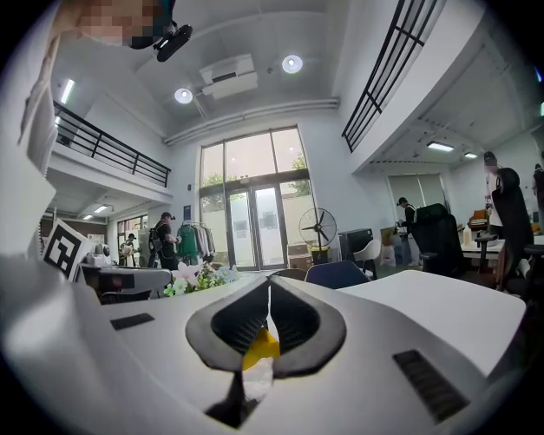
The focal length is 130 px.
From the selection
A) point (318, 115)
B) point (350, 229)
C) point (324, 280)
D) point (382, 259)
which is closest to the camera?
point (324, 280)

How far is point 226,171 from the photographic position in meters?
3.934

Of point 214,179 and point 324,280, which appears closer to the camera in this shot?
point 324,280

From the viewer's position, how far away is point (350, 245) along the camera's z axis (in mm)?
2360

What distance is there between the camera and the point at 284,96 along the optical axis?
3.423 meters

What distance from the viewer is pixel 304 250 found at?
9.672ft

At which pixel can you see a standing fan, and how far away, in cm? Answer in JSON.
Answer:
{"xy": [319, 227], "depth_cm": 241.6}

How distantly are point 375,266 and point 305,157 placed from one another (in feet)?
10.807

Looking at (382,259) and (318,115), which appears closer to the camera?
(382,259)

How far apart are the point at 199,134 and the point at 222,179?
1.895 m

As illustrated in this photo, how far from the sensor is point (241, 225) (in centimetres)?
368.2

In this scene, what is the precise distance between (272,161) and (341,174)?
203.1 cm

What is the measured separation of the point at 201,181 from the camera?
399.1cm

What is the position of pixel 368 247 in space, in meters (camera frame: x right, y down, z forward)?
(1.238, 0.387, 1.453)

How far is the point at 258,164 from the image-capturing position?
3843mm

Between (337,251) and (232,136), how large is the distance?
15.759 feet

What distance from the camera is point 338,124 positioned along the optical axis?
134.83 inches

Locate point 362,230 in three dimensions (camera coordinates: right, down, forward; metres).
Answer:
(1.844, 0.276, 2.374)
